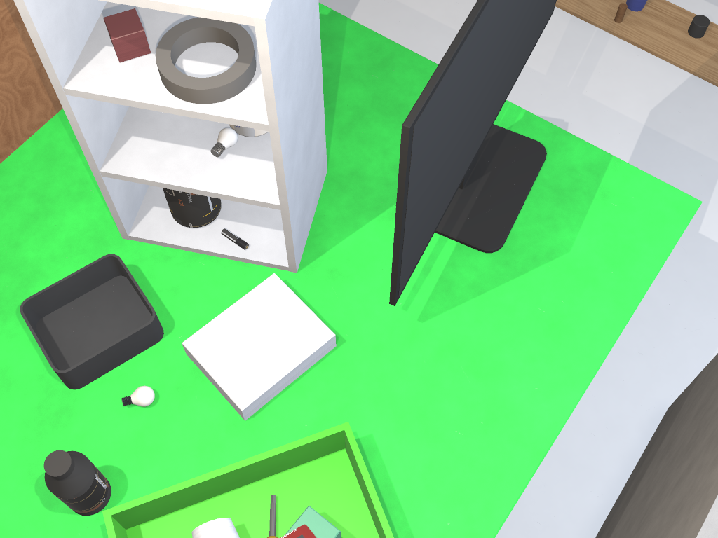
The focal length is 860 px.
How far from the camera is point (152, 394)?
1108mm

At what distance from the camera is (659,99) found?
2219mm

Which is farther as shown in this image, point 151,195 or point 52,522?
point 151,195

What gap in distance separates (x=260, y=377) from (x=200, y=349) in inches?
3.52

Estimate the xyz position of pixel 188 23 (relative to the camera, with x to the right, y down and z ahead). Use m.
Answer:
(-0.195, -0.280, 0.978)

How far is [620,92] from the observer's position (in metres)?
2.231

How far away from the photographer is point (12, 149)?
51.95 inches

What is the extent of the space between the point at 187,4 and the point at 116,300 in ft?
1.692

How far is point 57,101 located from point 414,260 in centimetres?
65.6

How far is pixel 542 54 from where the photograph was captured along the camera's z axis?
2294 millimetres

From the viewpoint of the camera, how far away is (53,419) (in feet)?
3.647

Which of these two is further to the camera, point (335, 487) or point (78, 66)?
point (335, 487)

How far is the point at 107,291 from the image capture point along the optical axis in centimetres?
120.0

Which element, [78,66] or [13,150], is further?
[13,150]

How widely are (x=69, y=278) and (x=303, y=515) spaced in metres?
0.451

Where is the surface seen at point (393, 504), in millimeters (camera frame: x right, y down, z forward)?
(43, 291, 1058)

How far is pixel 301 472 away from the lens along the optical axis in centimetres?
107.5

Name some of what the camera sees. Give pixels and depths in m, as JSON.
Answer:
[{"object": "cube", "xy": [127, 35], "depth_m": 0.951}]
